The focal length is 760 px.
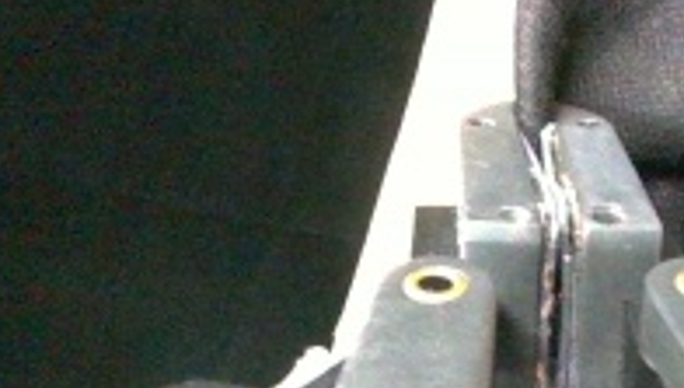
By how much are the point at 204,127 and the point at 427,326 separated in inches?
47.88

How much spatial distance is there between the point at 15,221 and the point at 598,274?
1178mm

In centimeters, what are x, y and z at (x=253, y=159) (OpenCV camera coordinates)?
(-14.3, -6.2, 131.7)

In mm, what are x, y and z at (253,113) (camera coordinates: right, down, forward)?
(-142, -137, 1297)

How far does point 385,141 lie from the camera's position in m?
1.45

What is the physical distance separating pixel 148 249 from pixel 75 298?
12.2 centimetres

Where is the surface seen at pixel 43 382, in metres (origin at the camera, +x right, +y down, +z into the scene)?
(-0.432, 0.274, 1.241)

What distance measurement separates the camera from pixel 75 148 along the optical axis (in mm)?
1171

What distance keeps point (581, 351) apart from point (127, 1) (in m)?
1.16

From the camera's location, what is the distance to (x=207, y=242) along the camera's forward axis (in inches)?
51.65

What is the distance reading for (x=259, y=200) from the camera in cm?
134.1

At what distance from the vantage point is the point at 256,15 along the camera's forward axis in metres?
1.26

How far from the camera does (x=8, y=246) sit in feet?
3.81

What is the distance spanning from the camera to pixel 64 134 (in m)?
1.16

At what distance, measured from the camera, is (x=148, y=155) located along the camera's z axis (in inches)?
48.32

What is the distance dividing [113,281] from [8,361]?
0.563 ft

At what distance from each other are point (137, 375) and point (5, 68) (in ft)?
1.72

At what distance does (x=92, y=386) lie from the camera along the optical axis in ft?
4.20
